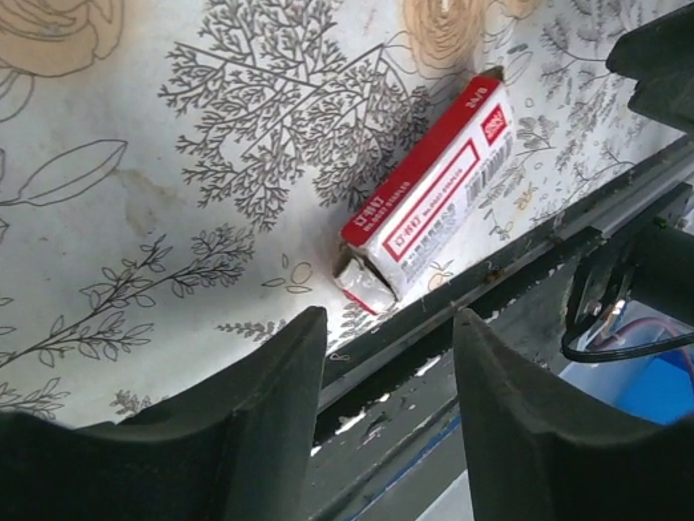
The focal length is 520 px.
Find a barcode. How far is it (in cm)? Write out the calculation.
Location: (480, 180)
Edge pixels: (467, 198), (511, 140)
Size in the image = √((511 − 467)² + (198 − 140)²) = 73 px
Actual size ≈ 2.4 cm
Depth = focal length × actual size / size in the image = 520 × 2.4 / 73 = 17.1 cm
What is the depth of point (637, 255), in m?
0.378
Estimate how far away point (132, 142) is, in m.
0.102
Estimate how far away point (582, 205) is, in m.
0.315
